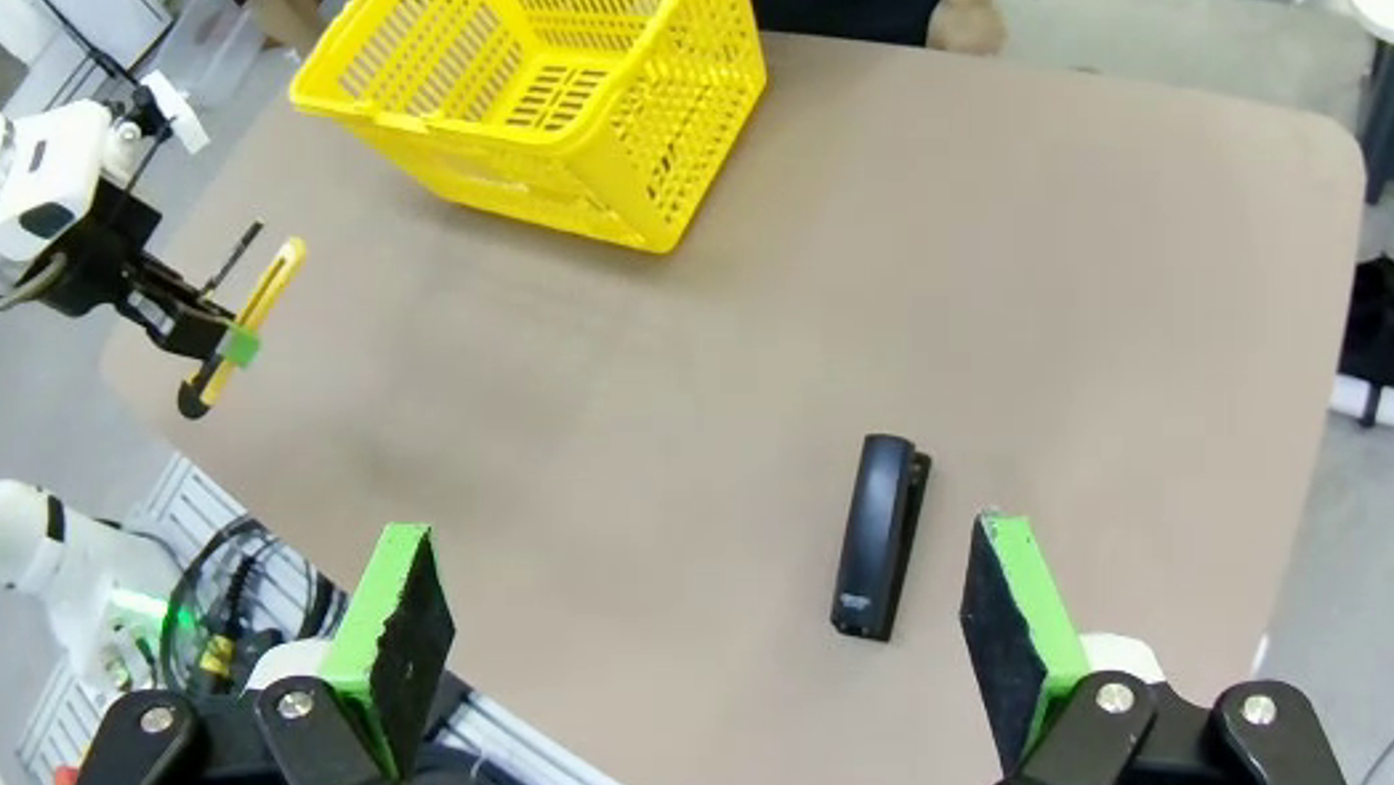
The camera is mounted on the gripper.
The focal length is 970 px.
At its longest, the stapler measures roughly 12cm.
Seen from the camera, the stapler lies at a depth of 52cm.
